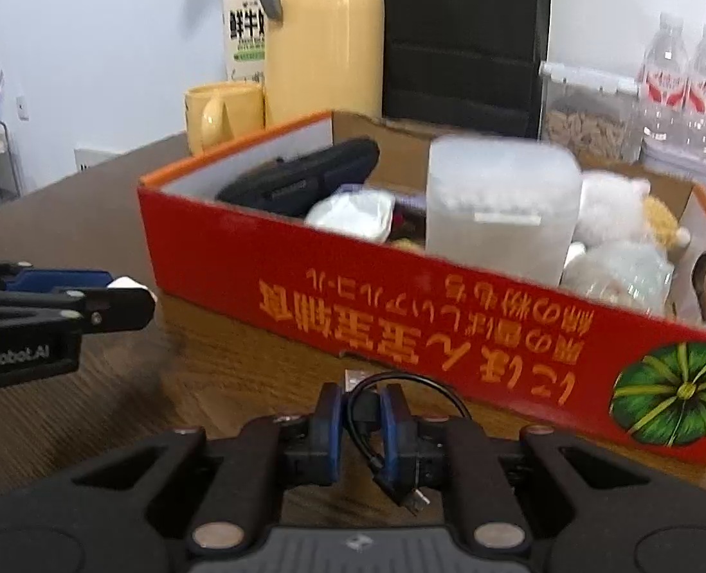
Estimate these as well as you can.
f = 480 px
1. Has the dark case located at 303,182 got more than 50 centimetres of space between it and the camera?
no
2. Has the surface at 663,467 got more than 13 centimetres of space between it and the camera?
yes
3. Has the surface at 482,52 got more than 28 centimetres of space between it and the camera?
yes
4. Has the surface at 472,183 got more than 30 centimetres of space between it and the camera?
no
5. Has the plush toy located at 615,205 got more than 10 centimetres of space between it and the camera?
yes
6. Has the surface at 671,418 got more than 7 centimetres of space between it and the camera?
yes
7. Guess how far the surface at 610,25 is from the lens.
about 49 centimetres
